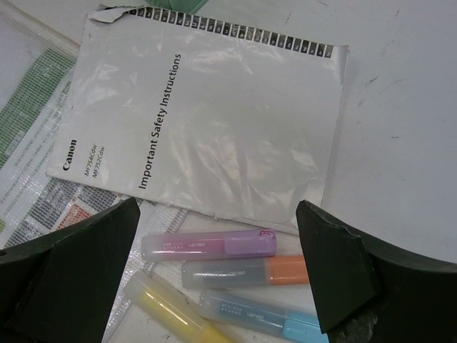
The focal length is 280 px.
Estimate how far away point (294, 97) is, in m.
0.260
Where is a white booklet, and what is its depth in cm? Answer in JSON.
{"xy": [205, 116], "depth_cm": 26.0}
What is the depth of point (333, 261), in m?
0.100
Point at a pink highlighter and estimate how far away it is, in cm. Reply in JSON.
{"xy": [251, 243], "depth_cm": 23.7}
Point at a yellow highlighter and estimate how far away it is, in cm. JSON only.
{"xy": [156, 296], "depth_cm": 23.9}
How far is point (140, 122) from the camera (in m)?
0.262
